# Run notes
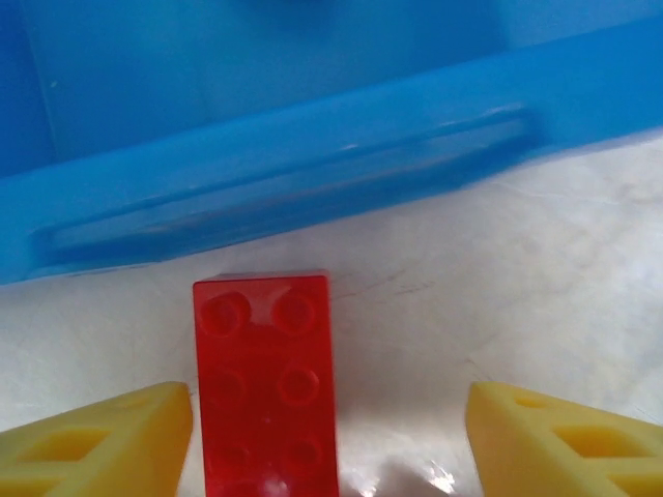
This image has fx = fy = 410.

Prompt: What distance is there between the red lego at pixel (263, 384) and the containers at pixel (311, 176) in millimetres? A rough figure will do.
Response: Somewhere around 55 millimeters.

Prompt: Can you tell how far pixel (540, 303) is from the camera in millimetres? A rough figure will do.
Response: 112 millimeters, roughly.

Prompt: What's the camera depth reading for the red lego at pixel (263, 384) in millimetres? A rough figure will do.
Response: I'd estimate 93 millimeters.

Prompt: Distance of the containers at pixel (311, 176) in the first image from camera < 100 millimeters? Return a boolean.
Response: true

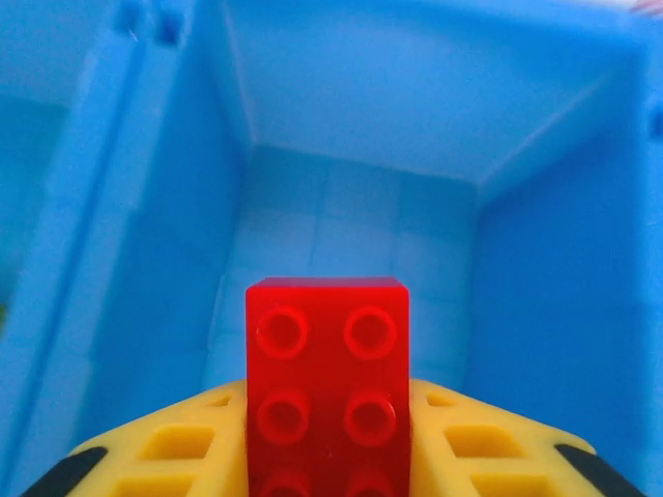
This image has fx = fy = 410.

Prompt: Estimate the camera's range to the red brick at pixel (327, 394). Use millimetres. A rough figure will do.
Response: Looks like 74 millimeters.

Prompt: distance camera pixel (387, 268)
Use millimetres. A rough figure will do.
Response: Estimated at 213 millimeters.

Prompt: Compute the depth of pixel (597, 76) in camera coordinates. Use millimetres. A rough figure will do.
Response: Estimated at 132 millimeters.

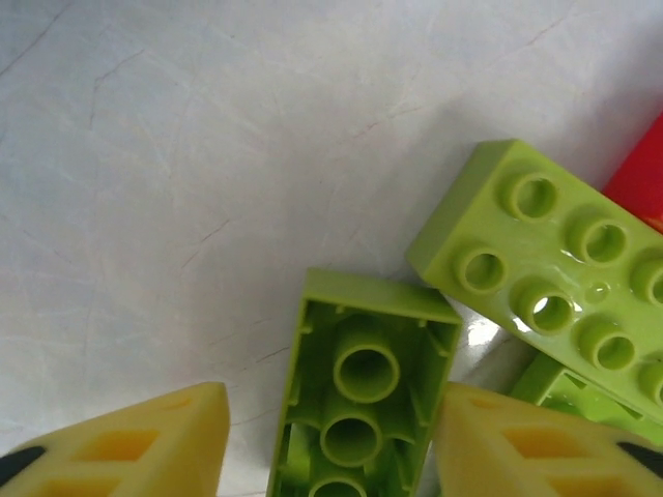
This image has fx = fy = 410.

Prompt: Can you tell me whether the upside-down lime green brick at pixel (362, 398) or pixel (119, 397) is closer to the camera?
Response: It's the upside-down lime green brick at pixel (362, 398).

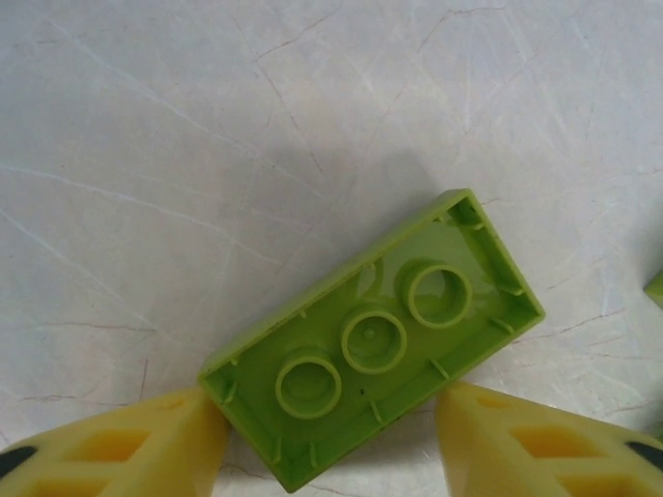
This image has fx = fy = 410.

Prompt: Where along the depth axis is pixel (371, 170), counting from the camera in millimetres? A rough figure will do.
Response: That's 90 millimeters.

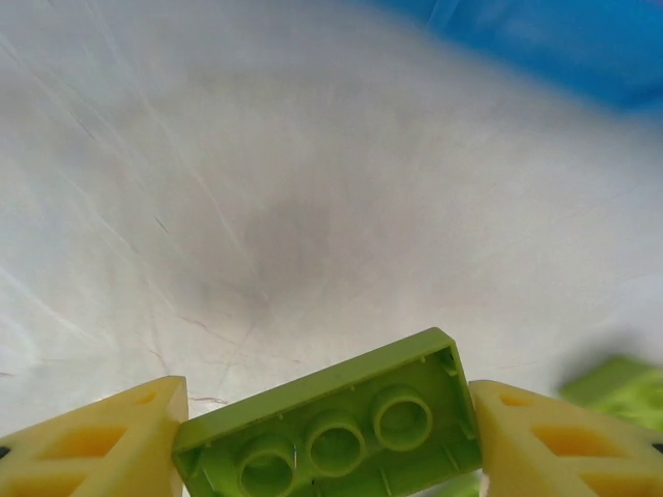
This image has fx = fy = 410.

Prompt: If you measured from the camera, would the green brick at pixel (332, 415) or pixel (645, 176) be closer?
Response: The green brick at pixel (332, 415), I think.

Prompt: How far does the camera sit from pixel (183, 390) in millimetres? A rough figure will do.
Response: Looks like 89 millimeters.

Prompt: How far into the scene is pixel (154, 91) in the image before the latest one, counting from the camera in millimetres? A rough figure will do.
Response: Looks like 83 millimeters.

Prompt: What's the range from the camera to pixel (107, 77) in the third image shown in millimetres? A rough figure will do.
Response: Pixel (107, 77) in the third image shown sits about 90 millimeters away.

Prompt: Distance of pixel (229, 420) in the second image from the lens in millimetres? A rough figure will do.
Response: Approximately 71 millimeters.

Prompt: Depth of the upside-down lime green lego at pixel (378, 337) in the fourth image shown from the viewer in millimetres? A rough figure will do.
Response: Maybe 85 millimeters.

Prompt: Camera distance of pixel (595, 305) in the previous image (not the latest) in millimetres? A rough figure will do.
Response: Depth: 98 millimeters.

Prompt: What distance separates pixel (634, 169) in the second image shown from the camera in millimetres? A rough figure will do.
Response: It's 115 millimeters away.

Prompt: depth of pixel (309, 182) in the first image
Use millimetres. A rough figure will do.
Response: Roughly 60 millimeters from the viewpoint.

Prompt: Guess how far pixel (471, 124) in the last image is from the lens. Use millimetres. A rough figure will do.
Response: Maybe 156 millimeters.

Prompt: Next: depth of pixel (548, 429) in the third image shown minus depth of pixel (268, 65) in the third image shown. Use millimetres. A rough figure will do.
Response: I'd say -20 millimeters.

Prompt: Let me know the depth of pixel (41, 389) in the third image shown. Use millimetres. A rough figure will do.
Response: 108 millimeters or so.

